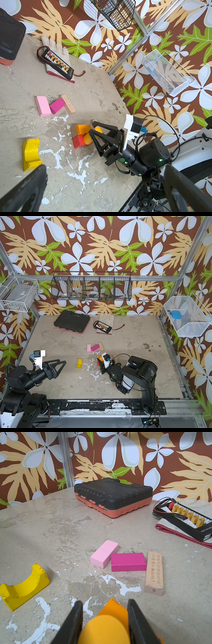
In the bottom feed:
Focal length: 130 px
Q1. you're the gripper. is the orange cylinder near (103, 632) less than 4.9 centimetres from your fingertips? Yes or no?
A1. yes

